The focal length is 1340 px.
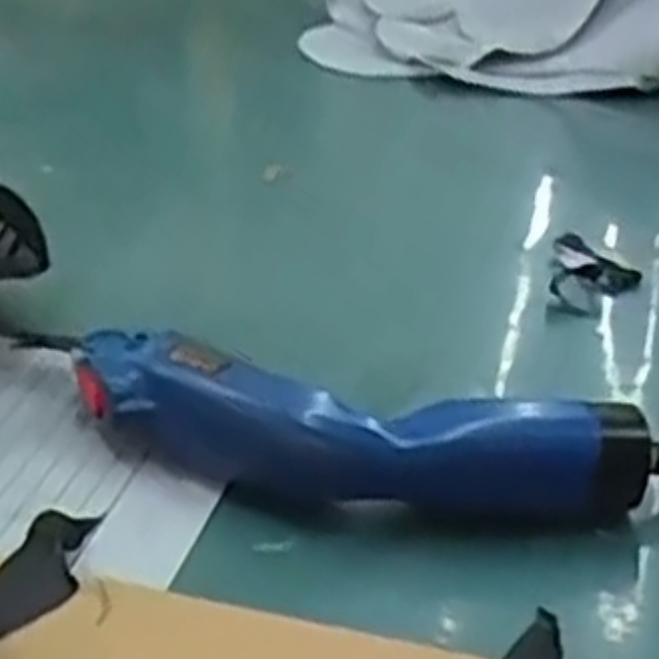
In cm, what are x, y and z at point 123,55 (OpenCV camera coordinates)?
(-13.6, -18.1, 89.9)

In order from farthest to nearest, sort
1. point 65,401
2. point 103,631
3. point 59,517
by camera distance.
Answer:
point 65,401, point 59,517, point 103,631

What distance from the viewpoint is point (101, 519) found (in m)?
0.488

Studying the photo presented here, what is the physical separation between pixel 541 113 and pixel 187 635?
562 millimetres

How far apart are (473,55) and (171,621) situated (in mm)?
580

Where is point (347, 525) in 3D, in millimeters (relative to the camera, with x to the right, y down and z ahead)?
(7, 73, 496)

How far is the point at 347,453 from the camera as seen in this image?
484 mm

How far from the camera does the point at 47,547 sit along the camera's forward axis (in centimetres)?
45.1

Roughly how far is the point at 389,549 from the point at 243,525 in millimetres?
55

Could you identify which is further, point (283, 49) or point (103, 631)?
point (283, 49)

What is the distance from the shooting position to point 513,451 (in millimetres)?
484

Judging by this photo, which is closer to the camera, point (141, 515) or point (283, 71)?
point (141, 515)

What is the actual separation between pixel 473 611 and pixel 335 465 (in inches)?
2.99

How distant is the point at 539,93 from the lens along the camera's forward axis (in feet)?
2.944

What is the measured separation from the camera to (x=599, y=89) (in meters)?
0.898

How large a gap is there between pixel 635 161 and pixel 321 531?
1.665ft

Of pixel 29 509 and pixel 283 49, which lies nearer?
pixel 29 509

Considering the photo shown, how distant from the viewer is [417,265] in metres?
0.923

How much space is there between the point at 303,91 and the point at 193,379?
1.459 ft

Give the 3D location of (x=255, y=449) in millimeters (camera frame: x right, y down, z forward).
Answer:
(-28, 45, 495)

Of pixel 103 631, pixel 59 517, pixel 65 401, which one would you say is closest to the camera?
pixel 103 631

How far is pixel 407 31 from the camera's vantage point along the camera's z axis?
94.3 cm

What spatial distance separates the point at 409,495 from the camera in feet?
1.603
